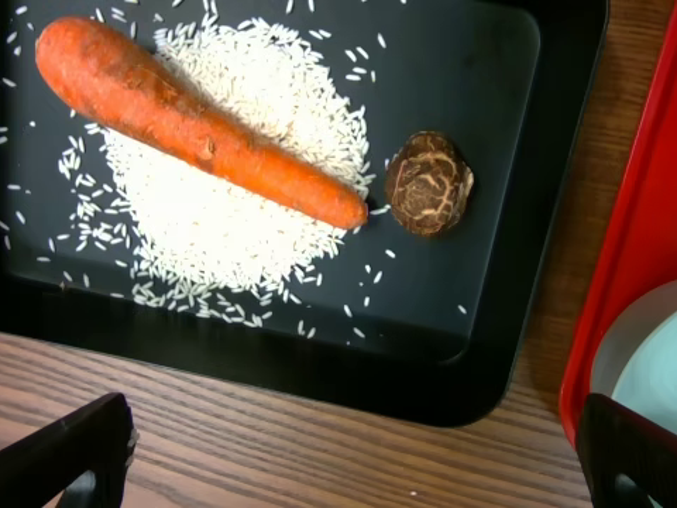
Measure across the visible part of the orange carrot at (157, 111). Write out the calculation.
Actual size ≈ 13.0 cm
Endpoints: (41, 34), (324, 222)
Size in pixels = √((324 − 41)² + (222 − 34)²) = 340 px
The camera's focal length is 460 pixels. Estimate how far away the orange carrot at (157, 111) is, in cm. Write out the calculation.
Distance from the camera = focal length × actual size ÷ size in pixels = 460 × 13.0 ÷ 340 = 17.6 cm
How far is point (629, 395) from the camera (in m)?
0.22
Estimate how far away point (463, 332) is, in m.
0.22
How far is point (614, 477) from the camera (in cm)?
8.3
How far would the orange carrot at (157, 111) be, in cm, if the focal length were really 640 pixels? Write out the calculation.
Distance from the camera = focal length × actual size ÷ size in pixels = 640 × 13.0 ÷ 340 = 24.5 cm
